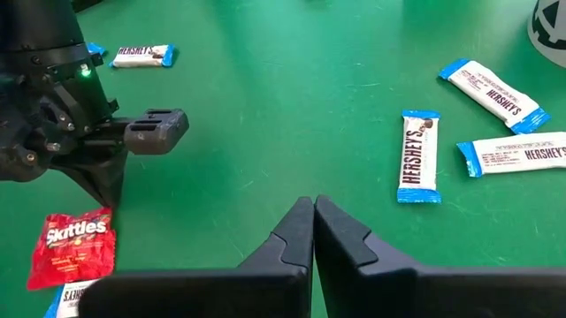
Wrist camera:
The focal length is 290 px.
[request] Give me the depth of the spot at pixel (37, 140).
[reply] 188 millimetres.
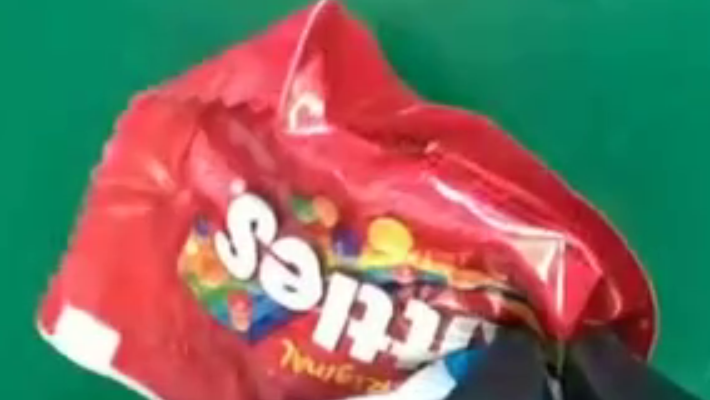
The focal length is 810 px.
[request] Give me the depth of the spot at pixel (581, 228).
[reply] 98 millimetres.
